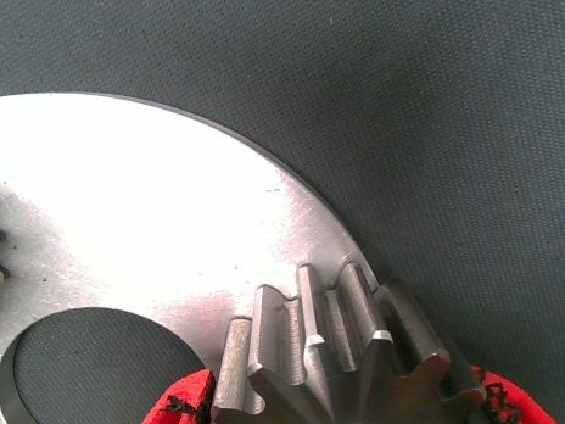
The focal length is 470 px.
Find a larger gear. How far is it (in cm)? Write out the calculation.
Location: (346, 420)
Opposite edges: (213, 413), (480, 407)
Size in the image = sqrt((480 - 213)**2 + (413 - 407)**2) = 267 px
True size ~ 4.2 cm
Depth = focal length * true size / size in the image = 470 * 4.2 / 267 = 7.4 cm
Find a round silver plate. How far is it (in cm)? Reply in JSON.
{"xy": [129, 205], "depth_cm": 9.3}
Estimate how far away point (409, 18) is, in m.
0.090
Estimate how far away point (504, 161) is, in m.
0.102
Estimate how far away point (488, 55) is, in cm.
9.3
